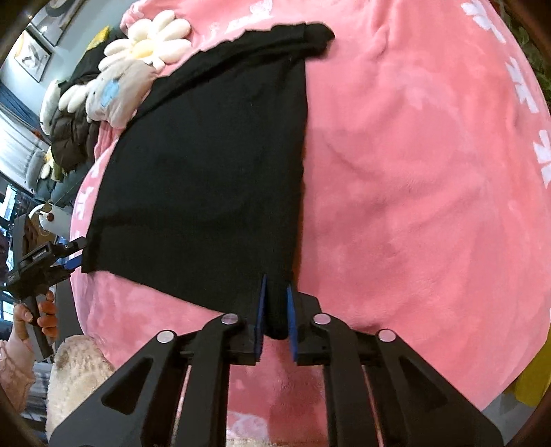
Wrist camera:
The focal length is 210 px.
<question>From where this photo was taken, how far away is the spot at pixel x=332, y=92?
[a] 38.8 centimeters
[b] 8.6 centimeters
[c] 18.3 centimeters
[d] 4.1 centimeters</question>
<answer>c</answer>
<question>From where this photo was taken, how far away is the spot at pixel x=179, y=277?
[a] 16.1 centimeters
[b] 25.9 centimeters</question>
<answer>a</answer>
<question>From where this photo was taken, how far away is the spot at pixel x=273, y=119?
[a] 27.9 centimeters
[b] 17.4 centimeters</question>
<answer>b</answer>
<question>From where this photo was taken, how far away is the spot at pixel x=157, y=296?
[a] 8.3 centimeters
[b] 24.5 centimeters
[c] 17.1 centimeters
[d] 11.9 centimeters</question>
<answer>c</answer>
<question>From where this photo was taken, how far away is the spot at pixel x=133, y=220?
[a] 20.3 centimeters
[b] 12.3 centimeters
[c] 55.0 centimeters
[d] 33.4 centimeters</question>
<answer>a</answer>
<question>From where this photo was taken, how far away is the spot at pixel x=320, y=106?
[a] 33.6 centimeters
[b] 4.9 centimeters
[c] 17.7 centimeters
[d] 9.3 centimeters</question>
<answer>c</answer>
